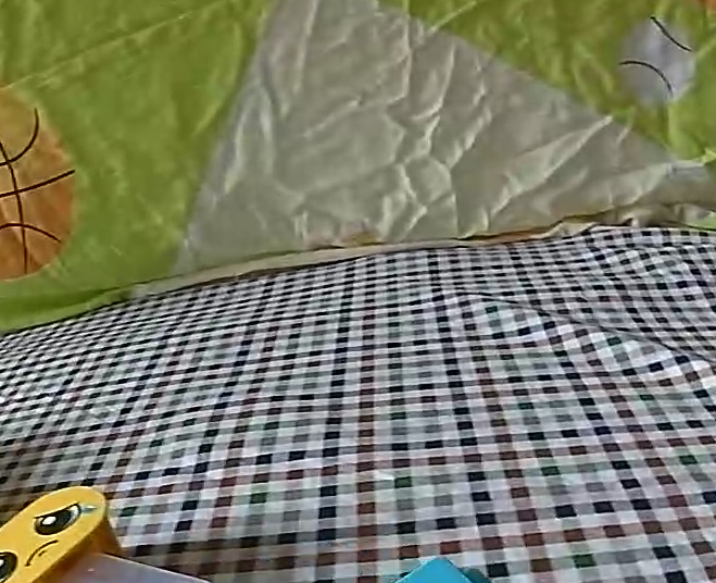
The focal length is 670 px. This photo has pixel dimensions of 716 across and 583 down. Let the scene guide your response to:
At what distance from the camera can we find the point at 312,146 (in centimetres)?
43.9

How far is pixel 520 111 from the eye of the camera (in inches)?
17.39

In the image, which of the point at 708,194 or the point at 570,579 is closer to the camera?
the point at 570,579

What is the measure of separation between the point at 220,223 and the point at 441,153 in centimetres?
15.4

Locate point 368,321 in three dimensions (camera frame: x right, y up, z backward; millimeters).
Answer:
(6, -17, -373)

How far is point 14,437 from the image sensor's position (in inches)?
12.48

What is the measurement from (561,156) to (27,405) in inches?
14.92

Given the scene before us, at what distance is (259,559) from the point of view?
20.3 cm

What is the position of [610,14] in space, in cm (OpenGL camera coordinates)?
(16.6, 20.7, -42.3)

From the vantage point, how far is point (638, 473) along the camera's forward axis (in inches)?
8.59

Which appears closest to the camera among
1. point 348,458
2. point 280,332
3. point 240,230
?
point 348,458

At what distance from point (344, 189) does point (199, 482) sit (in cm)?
25.2

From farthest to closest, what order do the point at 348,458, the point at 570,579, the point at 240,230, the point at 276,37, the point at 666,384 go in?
the point at 240,230, the point at 276,37, the point at 666,384, the point at 348,458, the point at 570,579

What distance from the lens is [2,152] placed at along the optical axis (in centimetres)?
40.8

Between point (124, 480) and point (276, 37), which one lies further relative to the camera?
point (276, 37)

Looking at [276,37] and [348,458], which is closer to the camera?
[348,458]

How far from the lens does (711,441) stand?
0.230 m

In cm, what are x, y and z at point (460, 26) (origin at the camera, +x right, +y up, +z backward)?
(6.2, 18.1, -42.0)

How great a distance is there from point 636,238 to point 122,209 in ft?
1.141

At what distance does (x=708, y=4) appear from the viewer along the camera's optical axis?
41.7 centimetres

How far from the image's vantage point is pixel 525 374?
0.298 m

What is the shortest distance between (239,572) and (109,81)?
33.6 centimetres

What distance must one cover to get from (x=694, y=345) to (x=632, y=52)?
237 millimetres
